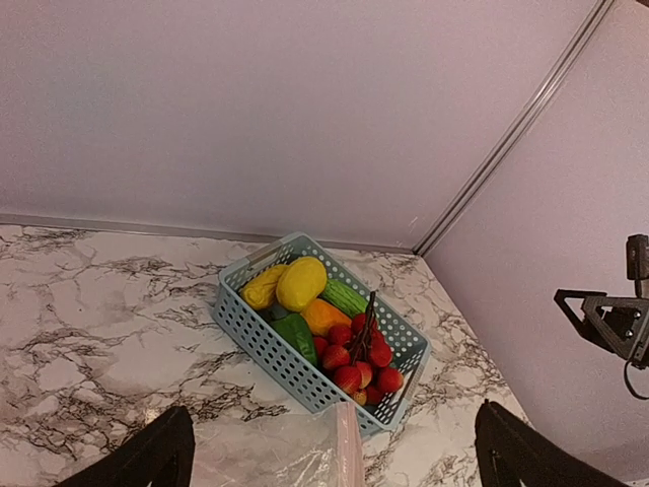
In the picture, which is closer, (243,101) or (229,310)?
(229,310)

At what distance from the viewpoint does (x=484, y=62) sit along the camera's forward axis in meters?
0.575

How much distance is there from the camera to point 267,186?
23.55 inches

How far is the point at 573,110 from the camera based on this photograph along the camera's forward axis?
63.6 centimetres

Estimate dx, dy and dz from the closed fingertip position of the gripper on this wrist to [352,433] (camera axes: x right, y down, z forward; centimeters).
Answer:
(1.9, 11.3, 18.8)

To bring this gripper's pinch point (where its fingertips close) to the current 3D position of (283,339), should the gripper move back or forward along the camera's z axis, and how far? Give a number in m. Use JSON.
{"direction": "forward", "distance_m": 0.303}

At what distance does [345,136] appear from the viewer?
58.9cm

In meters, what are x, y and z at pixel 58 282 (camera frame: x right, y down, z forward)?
(-0.367, 0.043, 0.360)

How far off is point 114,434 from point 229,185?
0.423m

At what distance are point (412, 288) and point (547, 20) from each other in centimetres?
71.3

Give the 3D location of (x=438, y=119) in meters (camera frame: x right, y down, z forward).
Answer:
(0.221, -0.269, 0.644)

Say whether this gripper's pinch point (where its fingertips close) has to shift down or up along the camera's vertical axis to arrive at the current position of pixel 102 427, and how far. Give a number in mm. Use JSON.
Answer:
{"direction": "down", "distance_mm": 137}

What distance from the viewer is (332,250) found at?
74.7 centimetres

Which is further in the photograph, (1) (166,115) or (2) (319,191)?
(2) (319,191)

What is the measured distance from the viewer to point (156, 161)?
0.469 metres

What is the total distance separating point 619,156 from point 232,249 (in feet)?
2.751

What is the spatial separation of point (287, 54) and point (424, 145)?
14.40 inches

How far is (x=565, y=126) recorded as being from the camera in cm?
65.7

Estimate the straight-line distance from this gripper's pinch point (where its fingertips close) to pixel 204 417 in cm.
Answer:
33.3

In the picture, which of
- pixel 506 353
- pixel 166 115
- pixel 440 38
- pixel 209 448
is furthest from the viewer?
pixel 506 353

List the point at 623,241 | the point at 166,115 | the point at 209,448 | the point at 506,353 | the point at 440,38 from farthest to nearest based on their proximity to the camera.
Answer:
the point at 506,353 → the point at 623,241 → the point at 440,38 → the point at 166,115 → the point at 209,448

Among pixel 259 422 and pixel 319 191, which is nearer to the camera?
pixel 259 422

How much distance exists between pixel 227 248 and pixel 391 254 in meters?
0.439

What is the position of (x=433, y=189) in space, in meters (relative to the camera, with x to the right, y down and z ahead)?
(0.253, -0.151, 0.809)

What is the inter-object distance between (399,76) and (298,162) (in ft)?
0.774

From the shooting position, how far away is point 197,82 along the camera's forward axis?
1.351 feet

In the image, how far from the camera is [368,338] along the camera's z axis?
46.1 cm
